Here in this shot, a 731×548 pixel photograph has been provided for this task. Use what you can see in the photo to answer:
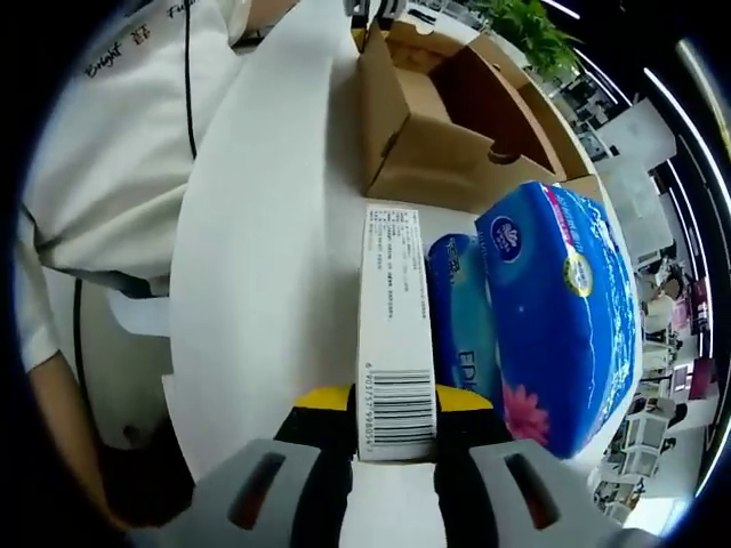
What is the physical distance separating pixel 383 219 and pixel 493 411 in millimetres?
103

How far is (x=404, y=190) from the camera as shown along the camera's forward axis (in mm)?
187

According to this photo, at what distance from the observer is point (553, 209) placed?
8.6cm

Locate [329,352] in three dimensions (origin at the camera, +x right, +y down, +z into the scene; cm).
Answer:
(-3.8, 5.0, 15.5)

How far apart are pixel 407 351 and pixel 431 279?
0.088 m

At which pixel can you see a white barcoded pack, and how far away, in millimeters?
(394, 320), 98 millimeters

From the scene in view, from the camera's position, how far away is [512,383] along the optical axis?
105 mm

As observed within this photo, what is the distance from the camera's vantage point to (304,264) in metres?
0.163

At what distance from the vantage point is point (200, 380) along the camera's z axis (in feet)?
0.382

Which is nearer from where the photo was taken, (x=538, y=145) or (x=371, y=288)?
(x=371, y=288)

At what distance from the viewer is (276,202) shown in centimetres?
16.7

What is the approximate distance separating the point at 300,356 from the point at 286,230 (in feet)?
0.299

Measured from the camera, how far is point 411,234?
0.388 feet

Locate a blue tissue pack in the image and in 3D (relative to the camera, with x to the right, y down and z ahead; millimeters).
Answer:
[565,308], at (76, 13, 80)

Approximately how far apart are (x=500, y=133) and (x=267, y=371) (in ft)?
1.064

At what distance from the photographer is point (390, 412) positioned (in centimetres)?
7.9

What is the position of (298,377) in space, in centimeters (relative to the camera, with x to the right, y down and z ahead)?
(-5.7, 6.6, 14.3)

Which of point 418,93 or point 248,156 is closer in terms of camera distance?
point 248,156
